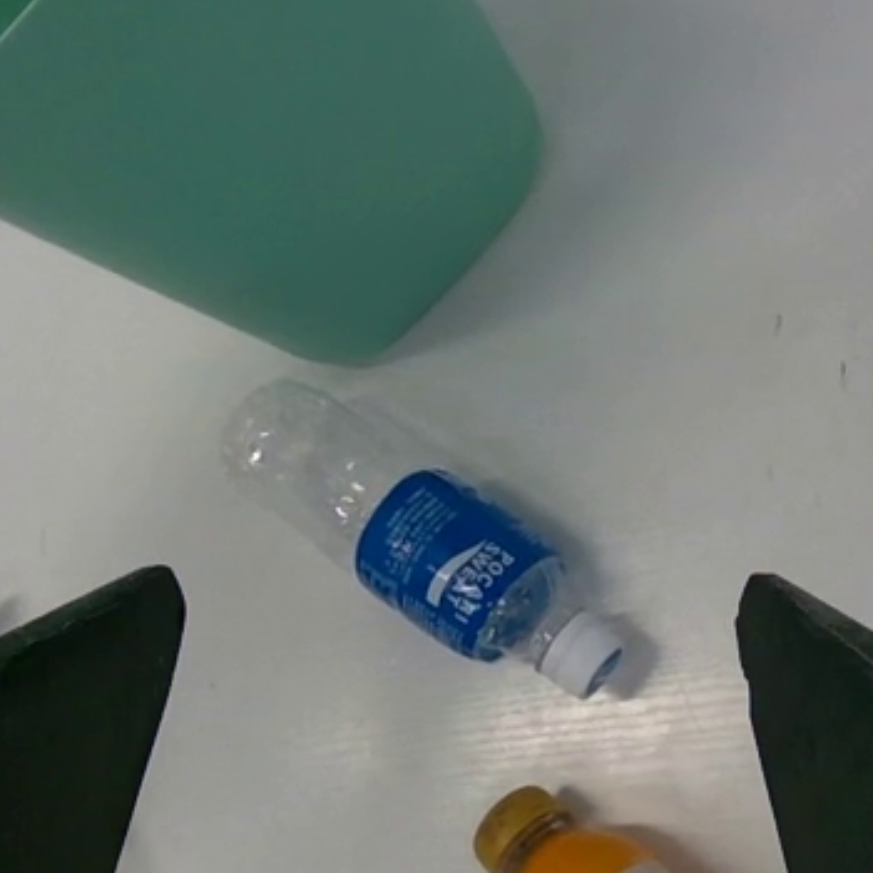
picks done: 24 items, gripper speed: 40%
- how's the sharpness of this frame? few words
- A bit soft, but readable
- Are my fingertips within 100 mm of the blue-label bottle at (x=421, y=553)? Answer yes or no.
- No.
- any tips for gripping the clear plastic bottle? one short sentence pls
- Grip it lightly across its middle, since the thin plastic can crush easily.
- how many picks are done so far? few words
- 24 items
- How far apart are the jaw tips and the bin at (x=222, y=105) (millimeters)?
- 241 mm.
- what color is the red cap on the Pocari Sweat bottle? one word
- White
